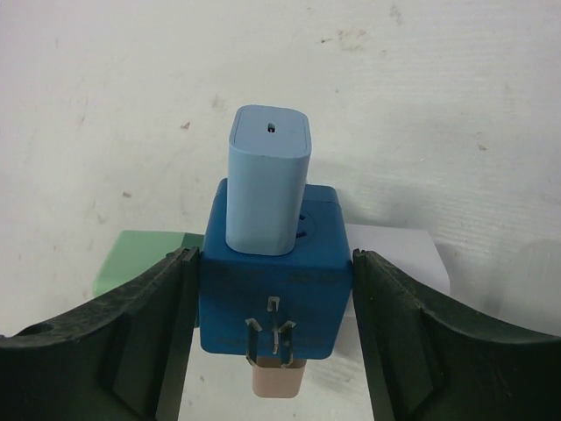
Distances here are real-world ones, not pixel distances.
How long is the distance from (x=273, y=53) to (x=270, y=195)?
0.694 ft

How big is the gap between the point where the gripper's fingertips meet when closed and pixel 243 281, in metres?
0.016

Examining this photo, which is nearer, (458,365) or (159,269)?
(458,365)

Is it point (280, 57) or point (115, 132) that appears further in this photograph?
point (115, 132)

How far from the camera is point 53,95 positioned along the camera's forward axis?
46.2 centimetres

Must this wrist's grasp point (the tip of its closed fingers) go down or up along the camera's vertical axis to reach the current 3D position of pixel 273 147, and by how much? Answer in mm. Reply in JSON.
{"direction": "up", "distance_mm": 38}

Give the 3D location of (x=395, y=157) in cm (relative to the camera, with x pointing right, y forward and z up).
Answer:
(7.3, 24.2, 3.4)

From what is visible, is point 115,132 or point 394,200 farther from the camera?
point 115,132

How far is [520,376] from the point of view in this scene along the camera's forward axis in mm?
49

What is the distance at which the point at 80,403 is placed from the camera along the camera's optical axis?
0.062 meters

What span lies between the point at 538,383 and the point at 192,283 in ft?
0.357

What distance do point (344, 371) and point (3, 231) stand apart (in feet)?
1.532

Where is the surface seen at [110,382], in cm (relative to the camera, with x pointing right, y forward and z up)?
(-3.2, 7.1, -3.2)

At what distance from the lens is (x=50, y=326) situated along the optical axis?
7.4 centimetres

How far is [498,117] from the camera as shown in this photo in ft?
0.706

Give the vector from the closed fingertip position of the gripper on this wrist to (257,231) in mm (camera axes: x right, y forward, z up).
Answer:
(-6, -13, 11)

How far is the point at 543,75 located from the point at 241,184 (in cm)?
18.9

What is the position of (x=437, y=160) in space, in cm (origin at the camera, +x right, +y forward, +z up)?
(9.5, 22.9, 3.0)

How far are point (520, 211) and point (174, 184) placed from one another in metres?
0.261

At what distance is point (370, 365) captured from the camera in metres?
0.120

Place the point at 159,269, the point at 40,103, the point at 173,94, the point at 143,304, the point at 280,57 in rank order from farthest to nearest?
the point at 40,103 > the point at 173,94 > the point at 280,57 > the point at 159,269 > the point at 143,304

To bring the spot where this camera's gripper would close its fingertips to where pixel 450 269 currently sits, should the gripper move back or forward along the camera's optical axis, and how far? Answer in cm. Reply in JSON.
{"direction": "forward", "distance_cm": 6.8}

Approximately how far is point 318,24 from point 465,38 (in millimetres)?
106

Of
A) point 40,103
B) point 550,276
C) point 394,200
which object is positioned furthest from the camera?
point 40,103

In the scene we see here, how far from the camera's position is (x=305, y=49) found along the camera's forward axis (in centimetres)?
28.7

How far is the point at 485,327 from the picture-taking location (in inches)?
2.81

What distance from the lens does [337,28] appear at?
0.276 metres
